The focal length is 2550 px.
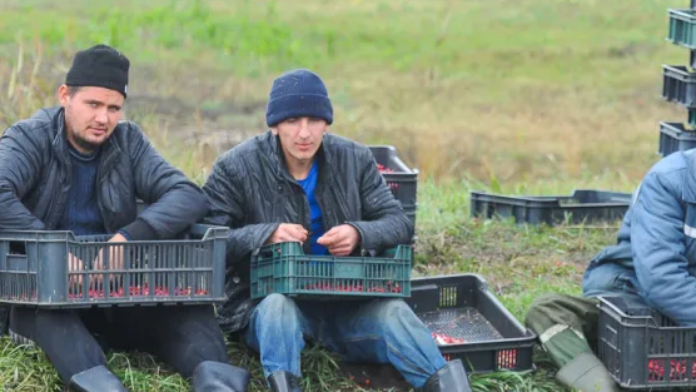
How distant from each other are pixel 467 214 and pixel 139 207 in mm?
5743

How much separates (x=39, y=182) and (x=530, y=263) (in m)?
5.09

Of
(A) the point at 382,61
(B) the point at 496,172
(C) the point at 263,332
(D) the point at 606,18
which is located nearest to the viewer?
(C) the point at 263,332

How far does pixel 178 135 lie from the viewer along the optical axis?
25489 mm

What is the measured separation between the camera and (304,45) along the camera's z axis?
3626 centimetres

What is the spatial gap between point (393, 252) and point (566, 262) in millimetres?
4525

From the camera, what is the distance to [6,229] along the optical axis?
935 cm

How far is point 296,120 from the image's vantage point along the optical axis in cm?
1011

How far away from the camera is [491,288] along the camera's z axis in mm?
13591

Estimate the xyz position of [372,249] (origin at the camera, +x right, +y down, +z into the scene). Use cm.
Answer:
(10, 22, 1024)

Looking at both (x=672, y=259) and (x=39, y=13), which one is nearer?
(x=672, y=259)

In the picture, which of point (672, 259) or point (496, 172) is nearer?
point (672, 259)

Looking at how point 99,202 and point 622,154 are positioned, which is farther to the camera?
point 622,154

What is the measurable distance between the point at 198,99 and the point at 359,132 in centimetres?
408

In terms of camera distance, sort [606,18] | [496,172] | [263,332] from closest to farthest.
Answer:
[263,332]
[496,172]
[606,18]

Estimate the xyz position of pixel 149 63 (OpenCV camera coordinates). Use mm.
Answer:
(-2591, -1733, 33394)

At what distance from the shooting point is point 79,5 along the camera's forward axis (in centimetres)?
4133

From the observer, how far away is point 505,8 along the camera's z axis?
1773 inches

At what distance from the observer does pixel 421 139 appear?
25.7 meters

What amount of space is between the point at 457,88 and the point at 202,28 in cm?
613

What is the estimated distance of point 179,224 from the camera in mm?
9960

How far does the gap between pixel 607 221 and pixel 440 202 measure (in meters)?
1.46

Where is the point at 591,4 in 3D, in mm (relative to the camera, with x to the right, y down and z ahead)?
(4377, -3443, 45818)
